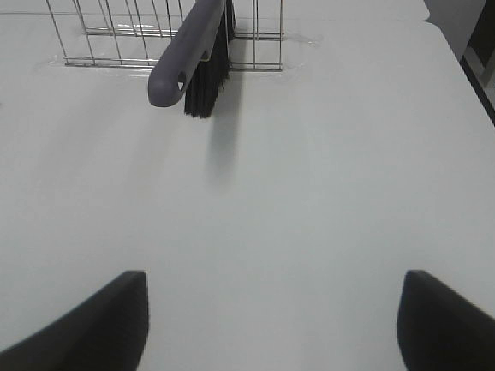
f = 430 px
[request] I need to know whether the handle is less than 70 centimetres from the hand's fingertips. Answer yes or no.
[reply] Yes.
